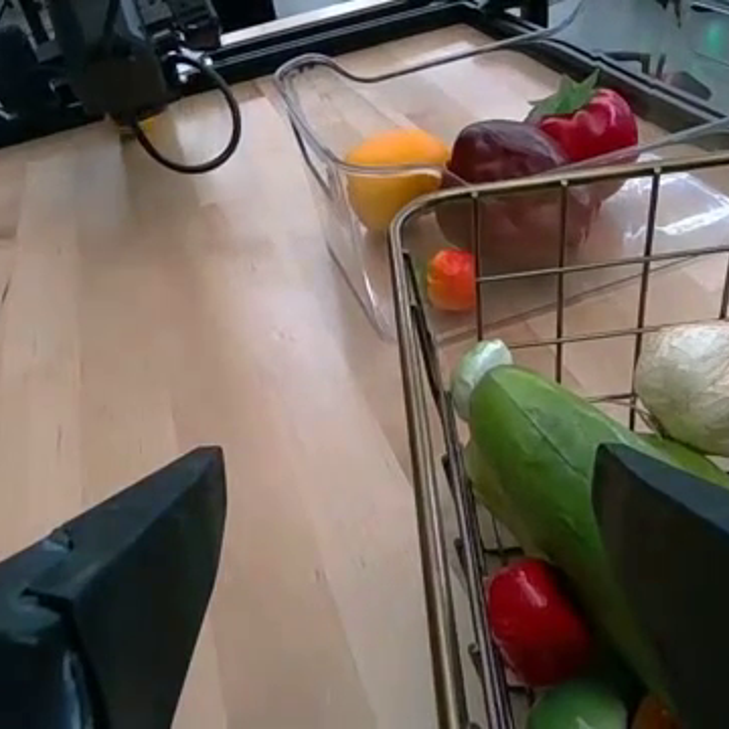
Are my fingertips within 5 cm of the red fruit @ <537, 626>?
a. No
b. Yes
Answer: a
